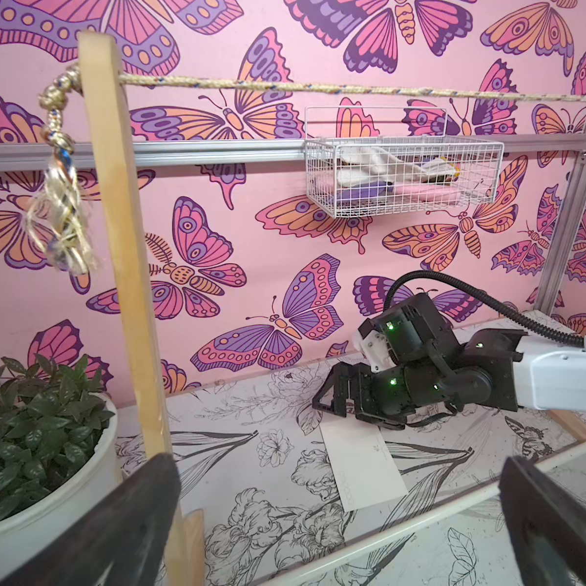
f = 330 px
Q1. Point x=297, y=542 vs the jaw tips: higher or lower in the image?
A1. Lower.

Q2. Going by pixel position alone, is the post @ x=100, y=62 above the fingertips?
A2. Yes.

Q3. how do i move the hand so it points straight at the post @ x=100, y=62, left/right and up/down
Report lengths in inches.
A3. 3.8 inches to the left / 4.1 inches up.

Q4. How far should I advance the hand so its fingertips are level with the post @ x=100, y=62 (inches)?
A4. About 3.6 inches.

